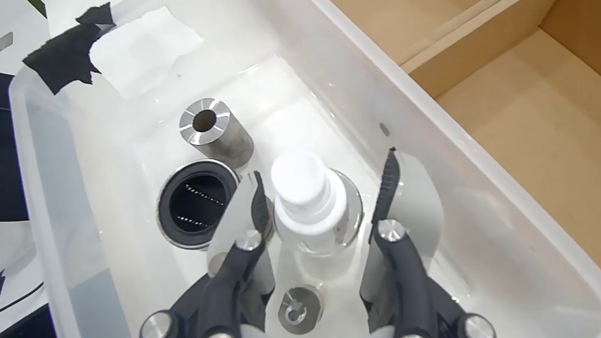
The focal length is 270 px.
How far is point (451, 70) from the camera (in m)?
0.198
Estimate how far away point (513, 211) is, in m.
0.104
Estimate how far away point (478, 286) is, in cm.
17.1
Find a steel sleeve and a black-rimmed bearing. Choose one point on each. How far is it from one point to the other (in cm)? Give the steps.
Steel sleeve: at (213, 130), depth: about 18.1 cm
Black-rimmed bearing: at (197, 208), depth: about 16.6 cm
Difference in the image plane: about 5.2 cm
Depth difference = 18.1 - 16.6 = 1.5 cm
Straight-line distance = sqrt(difference in the image plane^2 + depth difference^2) = sqrt(5.2^2 + 1.5^2) = 5.4 cm
